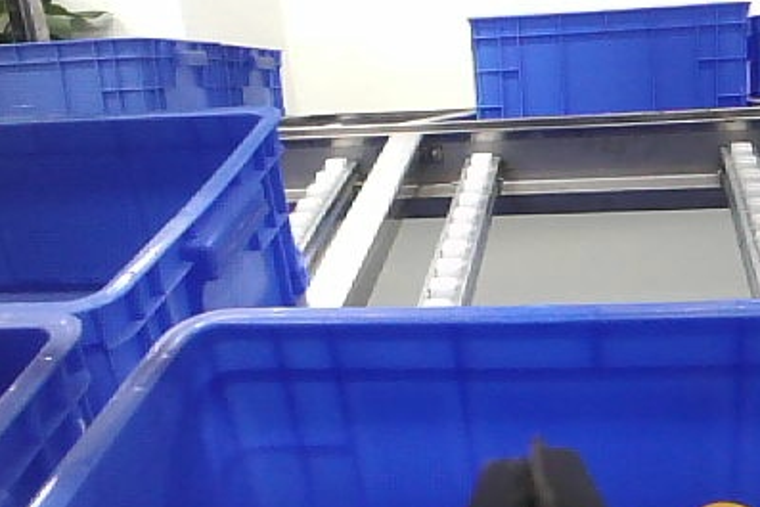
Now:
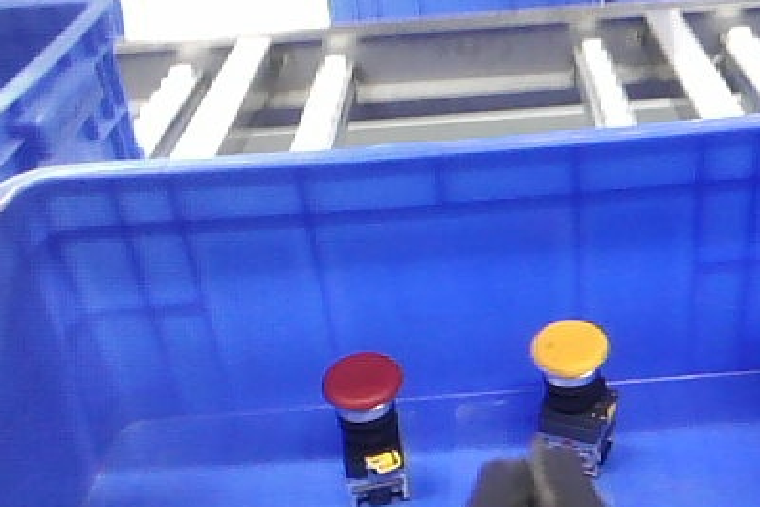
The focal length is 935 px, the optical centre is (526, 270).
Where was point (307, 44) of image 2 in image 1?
[455, 137]
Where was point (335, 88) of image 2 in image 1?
[481, 185]
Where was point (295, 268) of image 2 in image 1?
[445, 418]
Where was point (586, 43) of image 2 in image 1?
[735, 145]
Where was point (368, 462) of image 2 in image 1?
out of view
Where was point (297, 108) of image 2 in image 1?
[444, 199]
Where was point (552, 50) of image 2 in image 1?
[698, 150]
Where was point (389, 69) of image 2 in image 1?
[534, 164]
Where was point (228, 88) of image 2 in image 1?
[381, 184]
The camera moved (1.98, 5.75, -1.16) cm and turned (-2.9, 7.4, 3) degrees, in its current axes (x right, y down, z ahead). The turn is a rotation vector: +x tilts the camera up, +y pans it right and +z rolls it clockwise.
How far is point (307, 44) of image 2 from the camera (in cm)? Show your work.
Match in image 1: (455, 137)
Lens distortion: small
Without the rotation = (455, 137) rotated by (2.9, -7.4, -3) degrees = (322, 93)
Disparity in y = 93 - 44 = 49 px
Pixels from centre = 93 - 270 = -177 px
Depth = (focal length × move down - pixels from centre × move ahead) / disparity = (935 × 5.75 - (-177) × (-1.16)) / 49 = (5376.25 - 205.32) / 49 = 5170.93 / 49 = 105.5 cm
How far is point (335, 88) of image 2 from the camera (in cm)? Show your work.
Match in image 1: (481, 185)
Lens distortion: small
Without the rotation = (481, 185) rotated by (2.9, -7.4, -3) degrees = (352, 141)
Disparity in y = 141 - 88 = 53 px
Pixels from centre = 141 - 270 = -129 px
Depth = (focal length × move down - pixels from centre × move ahead) / disparity = (935 × 5.75 - (-129) × (-1.16)) / 53 = (5376.25 - 149.64) / 53 = 5226.61 / 53 = 98.6 cm
